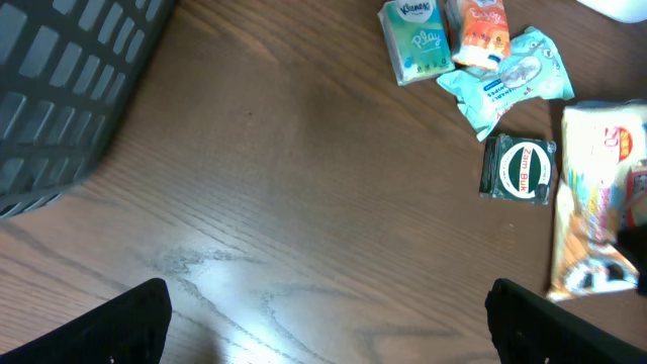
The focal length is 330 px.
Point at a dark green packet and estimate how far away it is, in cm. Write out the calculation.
Position in the image: (520, 157)
Endpoints: (483, 164), (550, 172)
Size in pixels = √((550 - 483)² + (172 - 164)²) = 67 px
Real size ≈ 6.5 cm
Depth = focal length · real size / size in pixels = 330 · 6.5 / 67 = 32.0 cm
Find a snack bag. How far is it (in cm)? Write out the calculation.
Position in the image: (598, 202)
Endpoints: (594, 293), (609, 104)
Size in pixels = √((609 - 594)² + (293 - 104)²) = 190 px
Real size ≈ 20.0 cm
Depth = focal length · real size / size in pixels = 330 · 20.0 / 190 = 34.7 cm
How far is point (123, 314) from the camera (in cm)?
7.5
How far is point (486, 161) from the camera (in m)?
0.337
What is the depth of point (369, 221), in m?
0.329
